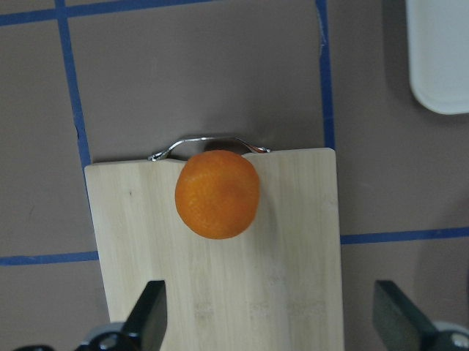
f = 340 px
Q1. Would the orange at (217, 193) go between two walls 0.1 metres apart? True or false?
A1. true

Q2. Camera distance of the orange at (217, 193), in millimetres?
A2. 248 millimetres

